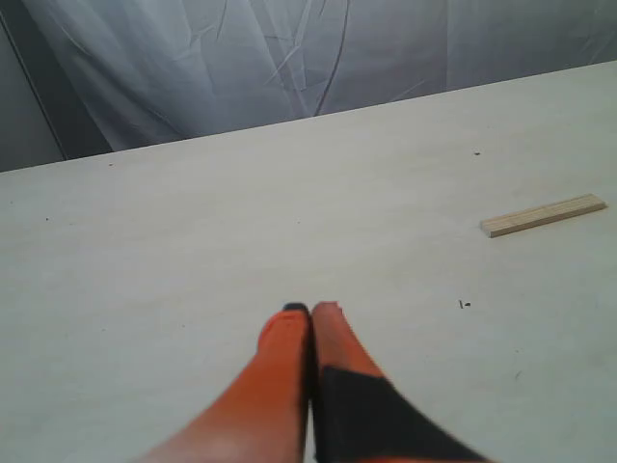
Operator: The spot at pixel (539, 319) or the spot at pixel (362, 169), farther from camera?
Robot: spot at pixel (362, 169)
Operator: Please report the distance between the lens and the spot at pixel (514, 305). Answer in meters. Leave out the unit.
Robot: 0.347
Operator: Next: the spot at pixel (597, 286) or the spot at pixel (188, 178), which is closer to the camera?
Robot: spot at pixel (597, 286)
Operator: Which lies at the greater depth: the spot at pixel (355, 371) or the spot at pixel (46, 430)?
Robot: spot at pixel (46, 430)
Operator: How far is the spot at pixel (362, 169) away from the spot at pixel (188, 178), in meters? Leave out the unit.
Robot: 0.208
